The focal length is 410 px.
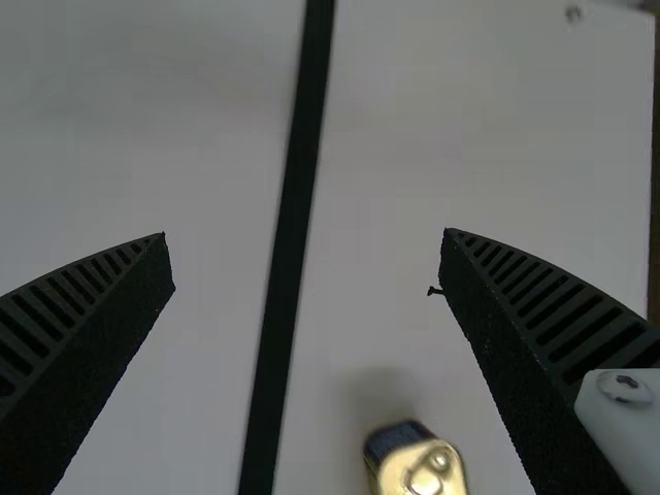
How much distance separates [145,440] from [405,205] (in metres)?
0.24

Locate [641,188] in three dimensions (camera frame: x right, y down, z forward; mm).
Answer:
(271, -51, 349)

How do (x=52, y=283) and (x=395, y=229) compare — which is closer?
(x=52, y=283)

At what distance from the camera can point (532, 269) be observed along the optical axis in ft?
0.30

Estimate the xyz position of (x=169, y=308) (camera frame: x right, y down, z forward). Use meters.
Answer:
(-0.109, 0.042, 0.273)

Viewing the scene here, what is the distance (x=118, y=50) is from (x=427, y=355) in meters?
0.31

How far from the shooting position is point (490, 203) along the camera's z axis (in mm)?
321

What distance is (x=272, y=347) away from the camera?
0.28 m

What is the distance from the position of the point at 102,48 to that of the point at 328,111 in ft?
0.53

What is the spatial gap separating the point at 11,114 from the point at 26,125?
0.43 inches

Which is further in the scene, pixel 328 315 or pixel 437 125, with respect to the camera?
pixel 437 125

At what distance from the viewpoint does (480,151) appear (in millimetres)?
323

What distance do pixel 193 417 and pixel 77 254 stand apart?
132mm

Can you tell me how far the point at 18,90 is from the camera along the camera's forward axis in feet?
0.87

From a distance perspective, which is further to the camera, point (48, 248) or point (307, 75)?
point (307, 75)

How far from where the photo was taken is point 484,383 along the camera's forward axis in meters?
0.31

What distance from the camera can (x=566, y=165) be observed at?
0.34 m

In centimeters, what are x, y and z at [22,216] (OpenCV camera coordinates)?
(-20.1, -2.0, 26.0)

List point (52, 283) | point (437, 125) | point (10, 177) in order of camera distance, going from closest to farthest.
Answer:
point (52, 283) < point (10, 177) < point (437, 125)

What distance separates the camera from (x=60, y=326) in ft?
0.26

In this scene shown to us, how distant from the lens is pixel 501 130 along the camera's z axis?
0.33 m

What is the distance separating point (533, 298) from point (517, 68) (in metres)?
0.32

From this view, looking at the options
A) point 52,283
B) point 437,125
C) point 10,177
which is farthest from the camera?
point 437,125
